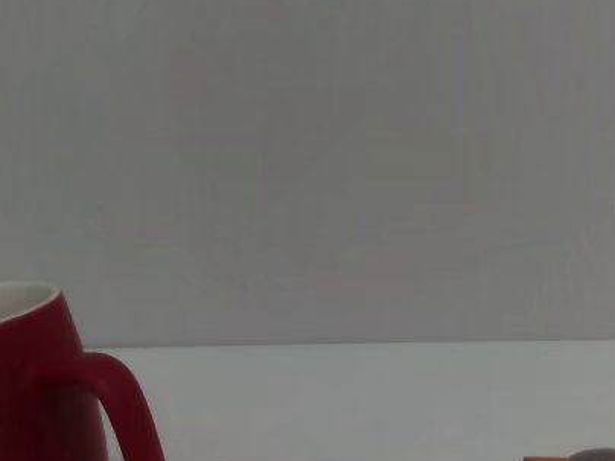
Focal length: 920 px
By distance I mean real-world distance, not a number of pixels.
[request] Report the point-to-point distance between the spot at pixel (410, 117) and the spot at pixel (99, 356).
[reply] 24.2 cm
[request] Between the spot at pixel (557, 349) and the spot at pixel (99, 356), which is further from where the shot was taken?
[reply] the spot at pixel (557, 349)
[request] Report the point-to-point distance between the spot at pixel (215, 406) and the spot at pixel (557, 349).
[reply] 18.8 cm
